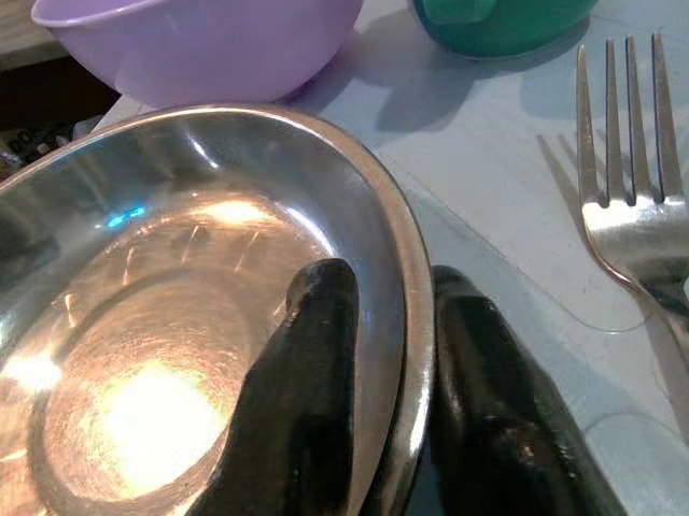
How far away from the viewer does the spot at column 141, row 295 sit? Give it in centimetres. 15.0 centimetres.
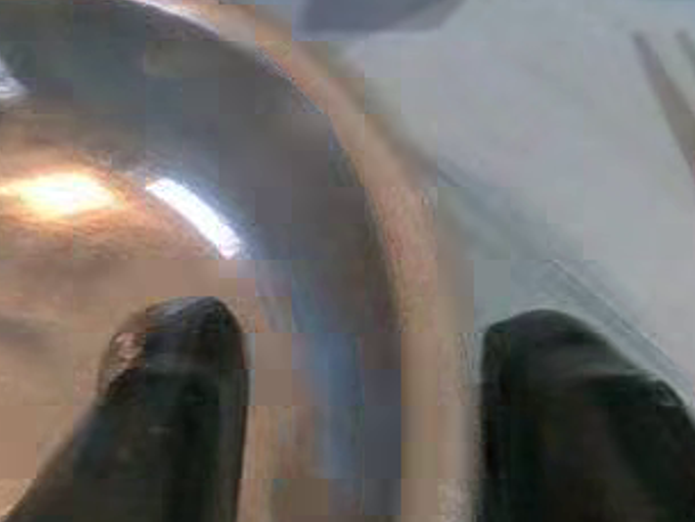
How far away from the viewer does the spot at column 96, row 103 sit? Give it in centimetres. 15.4 centimetres.
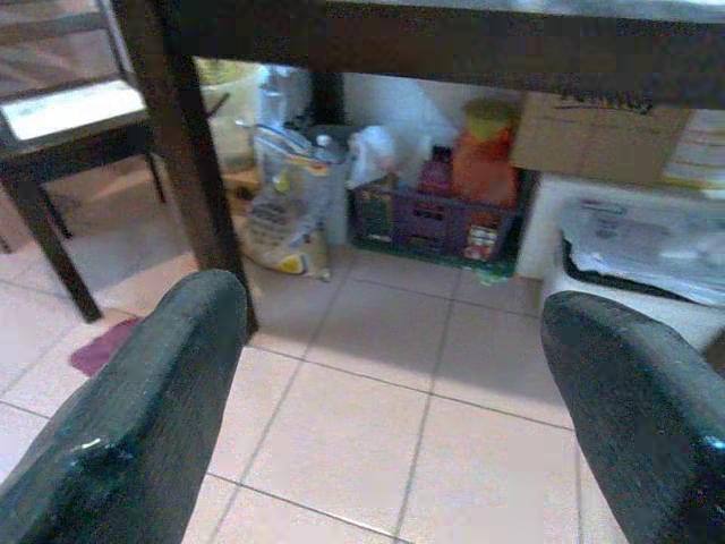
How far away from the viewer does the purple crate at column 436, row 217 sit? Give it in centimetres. 112.8 centimetres.
